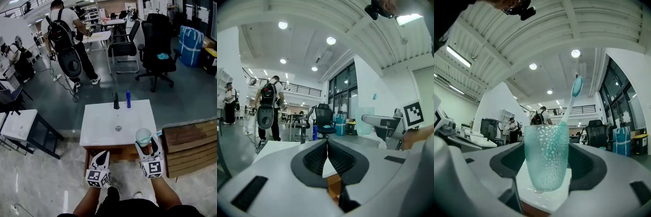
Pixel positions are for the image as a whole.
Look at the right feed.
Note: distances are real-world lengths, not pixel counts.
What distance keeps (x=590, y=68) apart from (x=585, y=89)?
224.4 centimetres

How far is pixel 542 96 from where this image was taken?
296.16 inches

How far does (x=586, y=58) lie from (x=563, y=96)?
4.119m

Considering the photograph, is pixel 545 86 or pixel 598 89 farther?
pixel 545 86

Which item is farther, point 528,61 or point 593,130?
point 528,61

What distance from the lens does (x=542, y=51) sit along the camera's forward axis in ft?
3.659

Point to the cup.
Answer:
(545, 156)

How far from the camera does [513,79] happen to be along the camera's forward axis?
5.815 meters

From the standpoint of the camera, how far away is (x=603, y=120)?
3.439m

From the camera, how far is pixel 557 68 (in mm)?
4411

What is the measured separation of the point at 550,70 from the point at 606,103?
4.983 meters

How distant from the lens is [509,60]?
149.9 cm

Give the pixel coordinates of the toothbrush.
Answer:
(571, 99)

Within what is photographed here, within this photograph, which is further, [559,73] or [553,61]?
[559,73]

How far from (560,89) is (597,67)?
4.008m

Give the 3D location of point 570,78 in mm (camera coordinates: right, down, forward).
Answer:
(2423, -2681, 4999)

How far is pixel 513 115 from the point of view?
4.046 metres

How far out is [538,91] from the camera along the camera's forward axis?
23.319ft

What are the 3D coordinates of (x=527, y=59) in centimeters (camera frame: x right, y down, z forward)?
(-35.8, -115.1, 129.8)
